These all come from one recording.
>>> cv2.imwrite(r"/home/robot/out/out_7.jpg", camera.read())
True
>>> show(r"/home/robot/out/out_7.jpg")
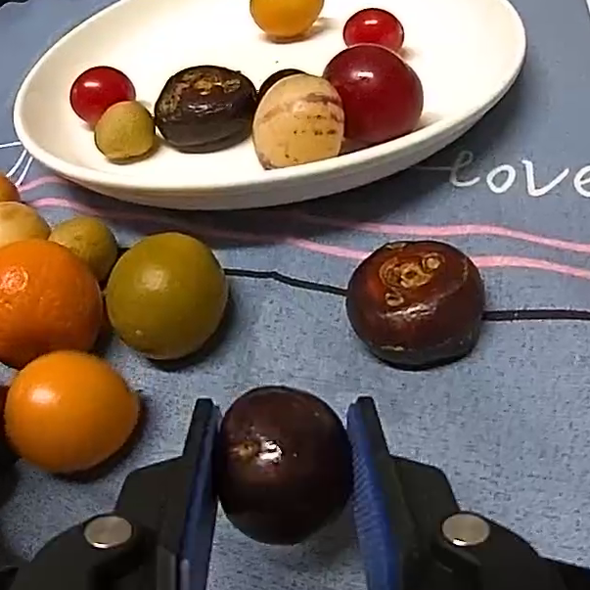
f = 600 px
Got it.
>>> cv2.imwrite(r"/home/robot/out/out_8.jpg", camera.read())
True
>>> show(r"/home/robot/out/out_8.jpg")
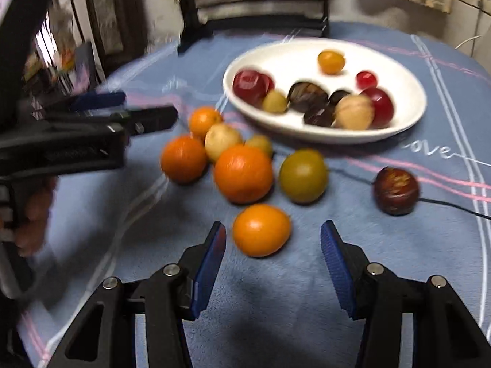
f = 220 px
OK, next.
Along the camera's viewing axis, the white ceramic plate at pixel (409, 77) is 0.25 m out.
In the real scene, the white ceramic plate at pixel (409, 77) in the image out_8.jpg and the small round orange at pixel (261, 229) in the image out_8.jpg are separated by 0.28 m, point to point.
